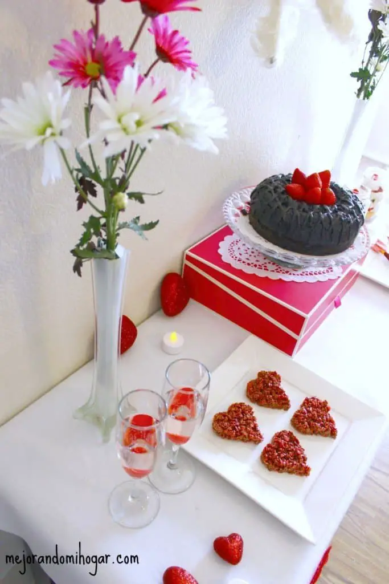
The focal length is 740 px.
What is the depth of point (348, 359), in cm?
163.9
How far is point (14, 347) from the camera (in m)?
1.34
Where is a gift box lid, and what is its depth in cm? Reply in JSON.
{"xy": [265, 285], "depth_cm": 159.1}
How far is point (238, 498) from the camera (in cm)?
132.9
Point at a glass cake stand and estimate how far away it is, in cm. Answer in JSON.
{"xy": [281, 254], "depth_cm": 157.5}
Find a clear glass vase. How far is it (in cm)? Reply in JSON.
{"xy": [105, 341], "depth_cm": 130.7}
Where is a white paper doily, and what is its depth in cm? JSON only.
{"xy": [267, 266], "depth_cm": 165.0}
